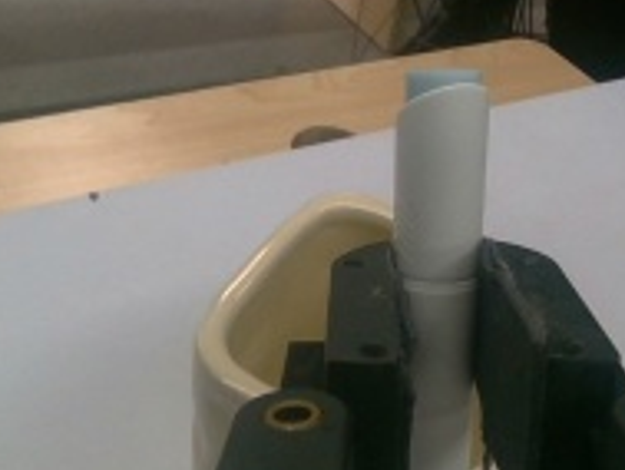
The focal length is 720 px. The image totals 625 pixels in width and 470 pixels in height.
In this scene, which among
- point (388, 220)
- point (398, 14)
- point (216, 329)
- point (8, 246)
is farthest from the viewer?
point (398, 14)

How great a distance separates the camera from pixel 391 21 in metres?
1.962

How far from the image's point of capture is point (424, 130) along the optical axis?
98 millimetres

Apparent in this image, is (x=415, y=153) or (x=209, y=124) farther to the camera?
(x=209, y=124)

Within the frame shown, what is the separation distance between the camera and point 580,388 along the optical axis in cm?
7.5

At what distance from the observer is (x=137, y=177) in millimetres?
412

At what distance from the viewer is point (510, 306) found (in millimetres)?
87

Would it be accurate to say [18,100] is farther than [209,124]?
Yes

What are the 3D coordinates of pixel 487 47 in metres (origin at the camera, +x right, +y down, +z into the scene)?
(0.144, -0.152, 0.593)

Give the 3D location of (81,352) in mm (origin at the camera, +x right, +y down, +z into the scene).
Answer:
(-93, 48, 294)

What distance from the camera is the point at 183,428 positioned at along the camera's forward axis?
0.894 ft

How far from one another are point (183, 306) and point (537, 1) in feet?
4.858

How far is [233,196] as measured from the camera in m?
0.377

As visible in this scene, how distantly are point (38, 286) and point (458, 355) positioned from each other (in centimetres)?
25.4

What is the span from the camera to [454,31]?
1.621 meters

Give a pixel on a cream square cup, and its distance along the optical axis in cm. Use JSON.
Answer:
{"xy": [266, 329], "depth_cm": 20.4}

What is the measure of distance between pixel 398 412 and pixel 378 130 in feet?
1.353

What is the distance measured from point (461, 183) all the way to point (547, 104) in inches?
16.71

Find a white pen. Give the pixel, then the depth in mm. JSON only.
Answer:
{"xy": [434, 210], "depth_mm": 101}
